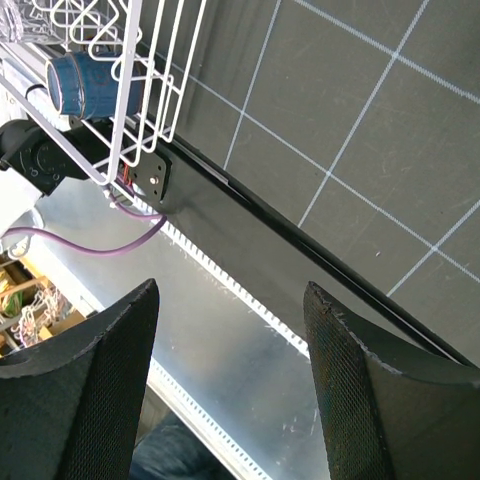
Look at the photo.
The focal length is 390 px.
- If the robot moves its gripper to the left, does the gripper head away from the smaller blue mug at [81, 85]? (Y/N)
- N.
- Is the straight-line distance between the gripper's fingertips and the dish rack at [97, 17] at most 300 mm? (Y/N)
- N.
